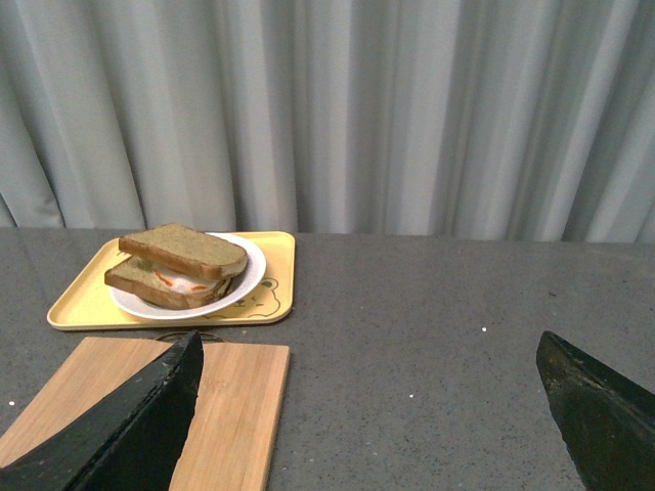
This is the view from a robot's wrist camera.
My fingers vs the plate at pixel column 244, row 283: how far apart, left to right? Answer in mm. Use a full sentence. Compared with the fingertips, the plate sits off to the side by 119 mm left.
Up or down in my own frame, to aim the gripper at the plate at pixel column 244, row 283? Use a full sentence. To aim directly at the plate at pixel column 244, row 283, the end effector must shift, in its own frame, down.
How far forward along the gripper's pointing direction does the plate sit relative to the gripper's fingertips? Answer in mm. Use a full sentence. The remaining forward travel before the fingers are even with the plate is 363 mm.
